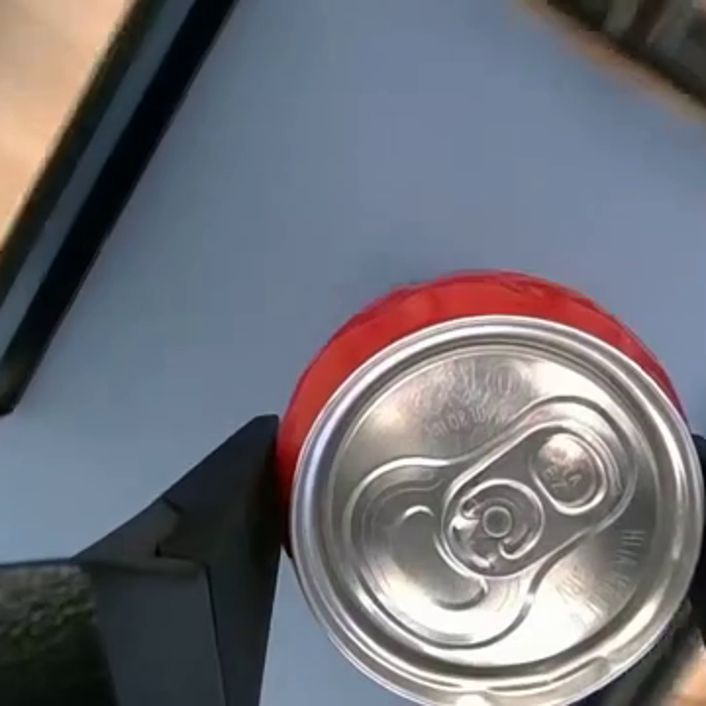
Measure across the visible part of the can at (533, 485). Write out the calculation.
Actual size ≈ 5.4 cm
Edges: (290, 519), (696, 463)
Size in pixels = sqrt((696 - 290)^2 + (519 - 463)^2) = 410 px
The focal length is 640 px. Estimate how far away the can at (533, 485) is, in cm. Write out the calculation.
Distance = focal length * actual size / size in pixels = 640 * 5.4 / 410 = 8.4 cm
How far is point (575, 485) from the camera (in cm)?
8.7
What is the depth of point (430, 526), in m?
0.09
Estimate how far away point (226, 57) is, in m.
0.20
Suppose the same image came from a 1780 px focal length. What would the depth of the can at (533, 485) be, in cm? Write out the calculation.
Distance = focal length * actual size / size in pixels = 1780 * 5.4 / 410 = 23.4 cm
